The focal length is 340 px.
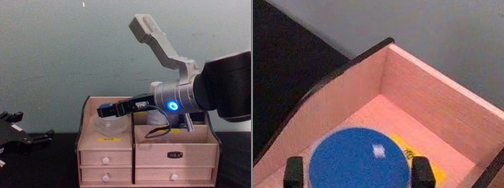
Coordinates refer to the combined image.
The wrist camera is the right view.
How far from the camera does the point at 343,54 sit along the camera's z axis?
1.529 feet

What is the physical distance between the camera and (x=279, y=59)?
432 millimetres

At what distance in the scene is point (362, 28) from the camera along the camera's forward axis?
413 mm

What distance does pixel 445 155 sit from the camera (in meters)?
0.262

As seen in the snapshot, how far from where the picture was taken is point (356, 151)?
0.160 meters

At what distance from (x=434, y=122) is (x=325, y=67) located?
0.677 ft

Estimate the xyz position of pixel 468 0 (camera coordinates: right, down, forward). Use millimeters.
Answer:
(78, -82, 299)

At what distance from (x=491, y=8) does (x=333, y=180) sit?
0.210 m

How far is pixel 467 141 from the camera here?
0.826 feet

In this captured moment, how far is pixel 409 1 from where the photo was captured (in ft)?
1.122

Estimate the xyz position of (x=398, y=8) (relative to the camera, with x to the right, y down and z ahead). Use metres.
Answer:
(0.021, -0.091, 0.357)

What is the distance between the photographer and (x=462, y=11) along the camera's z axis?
310mm

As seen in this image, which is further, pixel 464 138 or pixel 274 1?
pixel 274 1

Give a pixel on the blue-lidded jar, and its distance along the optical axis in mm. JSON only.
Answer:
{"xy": [359, 171], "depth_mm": 156}

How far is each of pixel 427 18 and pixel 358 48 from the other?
0.125 metres

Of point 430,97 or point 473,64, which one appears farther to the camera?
point 473,64

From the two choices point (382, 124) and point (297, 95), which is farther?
point (297, 95)

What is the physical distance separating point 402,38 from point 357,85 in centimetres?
14.1
